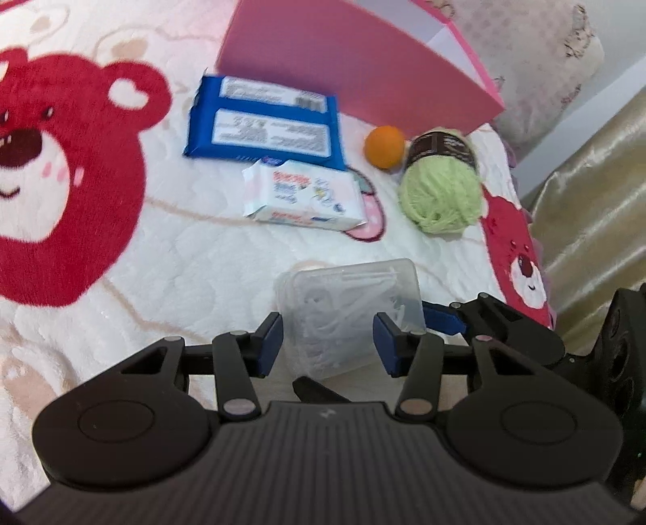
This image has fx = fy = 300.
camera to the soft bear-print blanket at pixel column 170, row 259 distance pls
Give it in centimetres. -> The camera is 15.2 centimetres from the soft bear-print blanket at pixel column 170, row 259.
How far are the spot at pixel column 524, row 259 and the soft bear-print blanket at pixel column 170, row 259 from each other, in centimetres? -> 43.2 centimetres
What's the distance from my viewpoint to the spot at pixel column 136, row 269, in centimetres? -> Close to 13.9 centimetres.
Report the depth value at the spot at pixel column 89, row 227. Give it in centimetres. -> Somewhere near 12.9 centimetres.
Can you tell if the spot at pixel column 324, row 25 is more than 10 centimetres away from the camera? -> Yep
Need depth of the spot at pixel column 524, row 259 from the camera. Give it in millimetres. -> That's 374 millimetres.
